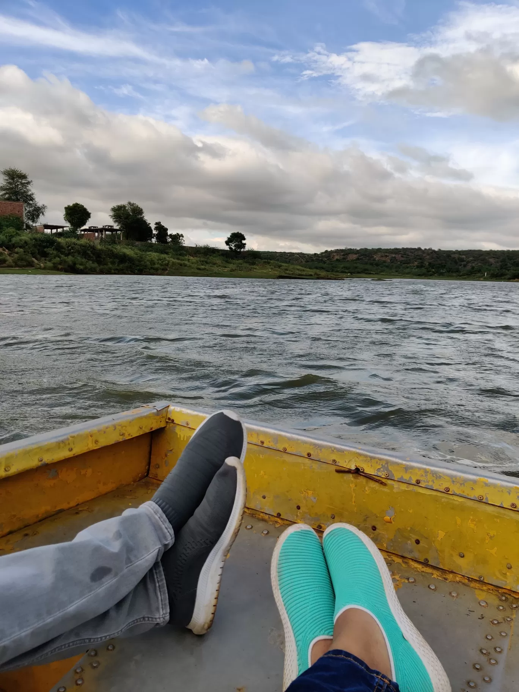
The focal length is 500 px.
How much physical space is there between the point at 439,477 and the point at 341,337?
10.5 meters

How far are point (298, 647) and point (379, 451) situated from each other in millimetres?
714

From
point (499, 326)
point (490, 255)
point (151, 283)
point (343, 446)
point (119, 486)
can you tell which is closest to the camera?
point (343, 446)

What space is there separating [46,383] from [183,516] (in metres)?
5.74

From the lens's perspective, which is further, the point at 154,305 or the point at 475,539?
the point at 154,305

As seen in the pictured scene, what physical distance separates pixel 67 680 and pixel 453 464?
124 cm

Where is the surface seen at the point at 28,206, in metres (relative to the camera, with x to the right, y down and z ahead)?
(-30.18, -18.18, 65.81)

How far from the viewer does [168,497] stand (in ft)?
4.35

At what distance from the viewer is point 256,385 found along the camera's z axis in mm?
6824

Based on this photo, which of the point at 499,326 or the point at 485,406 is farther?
the point at 499,326

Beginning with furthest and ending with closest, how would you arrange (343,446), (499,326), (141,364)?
(499,326), (141,364), (343,446)

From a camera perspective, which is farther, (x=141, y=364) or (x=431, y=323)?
(x=431, y=323)

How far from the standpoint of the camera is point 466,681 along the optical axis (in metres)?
1.23

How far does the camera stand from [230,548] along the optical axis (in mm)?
1299

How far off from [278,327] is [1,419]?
29.6 ft

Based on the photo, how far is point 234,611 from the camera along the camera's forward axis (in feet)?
4.77

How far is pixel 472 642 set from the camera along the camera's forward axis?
1.34 meters

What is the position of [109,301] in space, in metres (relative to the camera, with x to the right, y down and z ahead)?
(-6.09, -1.83, 20.50)

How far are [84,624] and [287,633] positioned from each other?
1.57ft

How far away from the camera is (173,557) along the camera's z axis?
1269 millimetres

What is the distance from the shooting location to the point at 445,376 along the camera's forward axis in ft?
25.3

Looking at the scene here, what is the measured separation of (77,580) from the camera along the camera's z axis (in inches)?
41.3

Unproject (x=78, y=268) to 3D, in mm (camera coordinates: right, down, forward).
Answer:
(-16225, -6963, 45188)
